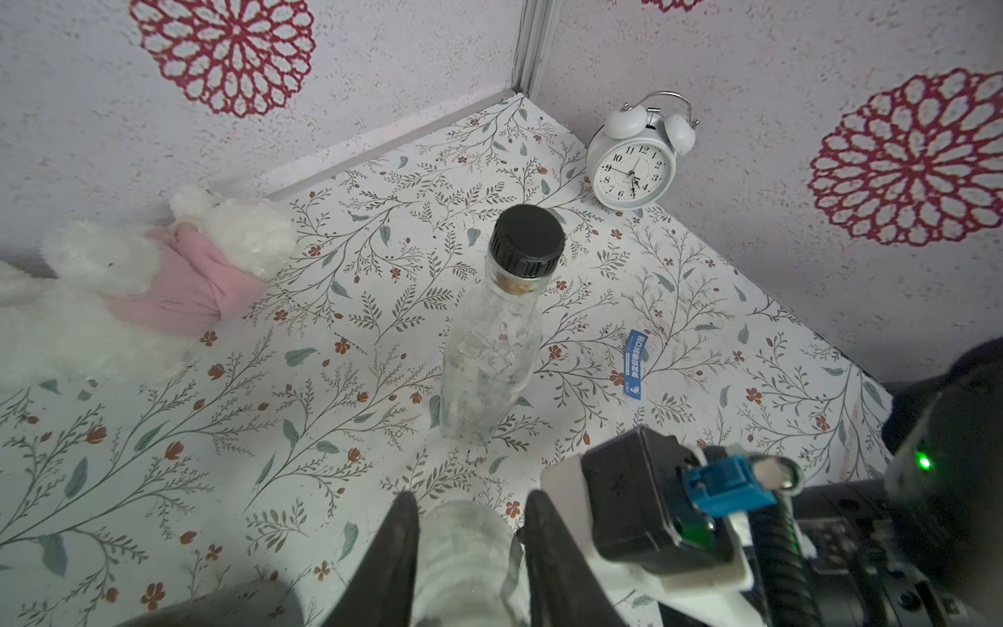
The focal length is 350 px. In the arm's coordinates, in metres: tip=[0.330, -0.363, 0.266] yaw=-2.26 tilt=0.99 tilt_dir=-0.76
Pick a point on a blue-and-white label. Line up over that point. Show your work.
Blue-and-white label: pixel (635, 340)
Where the gripper would land: (446, 519)
Error right in the image ≈ 0.219 m
Error up in the image ≈ 0.174 m
Image right, in the arm's axes = (cos(yaw), sin(yaw)) = (cos(-2.26), sin(-2.26)) = (-0.636, -0.772)
Image up, in the arm's axes = (-sin(yaw), cos(yaw)) = (0.772, -0.636)
Move = error right × image right + error up × image up = 0.219 × (-0.636, -0.772) + 0.174 × (0.772, -0.636) = (-0.005, -0.280) m
Target = tip + move = (0.330, -0.363) + (-0.005, -0.280) = (0.325, -0.643) m
Length of the move = √((-0.005)² + (-0.280)²) = 0.280 m
Already lined up (within 0.02 m)? 0.280 ≥ 0.02, so no
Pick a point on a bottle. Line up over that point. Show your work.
Bottle: pixel (492, 345)
Where the gripper would land: (446, 519)
Error right in the image ≈ 0.016 m
Error up in the image ≈ 0.075 m
Image right, in the arm's axes = (cos(yaw), sin(yaw)) = (cos(-2.26), sin(-2.26)) = (-0.636, -0.772)
Image up, in the arm's axes = (-sin(yaw), cos(yaw)) = (0.772, -0.636)
Move = error right × image right + error up × image up = 0.016 × (-0.636, -0.772) + 0.075 × (0.772, -0.636) = (0.048, -0.060) m
Target = tip + move = (0.330, -0.363) + (0.048, -0.060) = (0.378, -0.423) m
Length of the move = √(0.048² + (-0.060)²) = 0.077 m
Already lined up (within 0.02 m)? 0.077 ≥ 0.02, so no
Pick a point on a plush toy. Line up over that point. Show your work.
Plush toy: pixel (144, 288)
Where the gripper would land: (446, 519)
Error right in the image ≈ -0.243 m
Error up in the image ≈ 0.146 m
Image right, in the arm's axes = (cos(yaw), sin(yaw)) = (cos(-2.26), sin(-2.26)) = (-0.636, -0.772)
Image up, in the arm's axes = (-sin(yaw), cos(yaw)) = (0.772, -0.636)
Move = error right × image right + error up × image up = -0.243 × (-0.636, -0.772) + 0.146 × (0.772, -0.636) = (0.267, 0.095) m
Target = tip + move = (0.330, -0.363) + (0.267, 0.095) = (0.597, -0.268) m
Length of the move = √(0.267² + 0.095²) = 0.283 m
Already lined up (within 0.02 m)? 0.283 ≥ 0.02, so no
